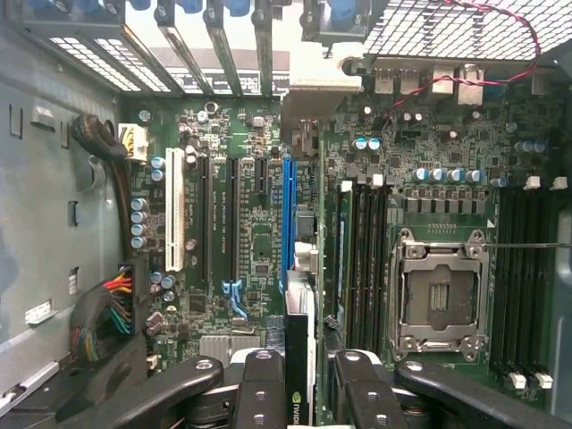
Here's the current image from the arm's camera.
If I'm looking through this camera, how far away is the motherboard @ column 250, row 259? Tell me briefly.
Approximately 26.2 cm.
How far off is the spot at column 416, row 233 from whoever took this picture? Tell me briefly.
That's 26.4 cm.
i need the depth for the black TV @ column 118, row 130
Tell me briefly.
I can't find the black TV in this picture.
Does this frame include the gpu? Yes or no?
yes
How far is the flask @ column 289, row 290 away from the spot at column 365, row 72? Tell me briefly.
I don't see a flask.
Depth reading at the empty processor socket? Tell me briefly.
26.6 cm.
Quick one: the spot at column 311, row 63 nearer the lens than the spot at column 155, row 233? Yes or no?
yes
